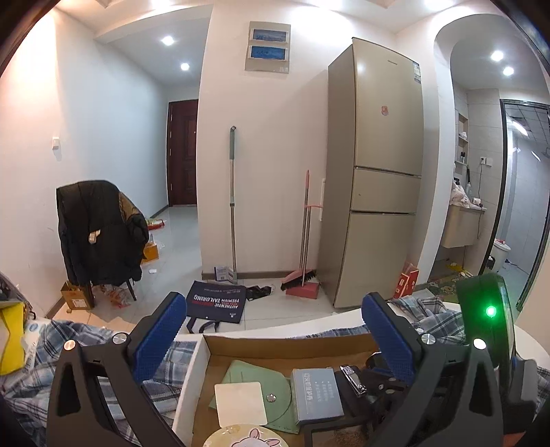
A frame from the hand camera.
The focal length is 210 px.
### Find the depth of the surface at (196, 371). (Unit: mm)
174 millimeters

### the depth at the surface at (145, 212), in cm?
291.7 centimeters

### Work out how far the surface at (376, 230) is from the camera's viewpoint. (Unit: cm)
118.4 centimeters

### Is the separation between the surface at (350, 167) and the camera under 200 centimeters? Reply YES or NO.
YES

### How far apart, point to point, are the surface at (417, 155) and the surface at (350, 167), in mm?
486 millimeters

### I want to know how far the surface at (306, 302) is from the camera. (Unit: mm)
1463 millimeters

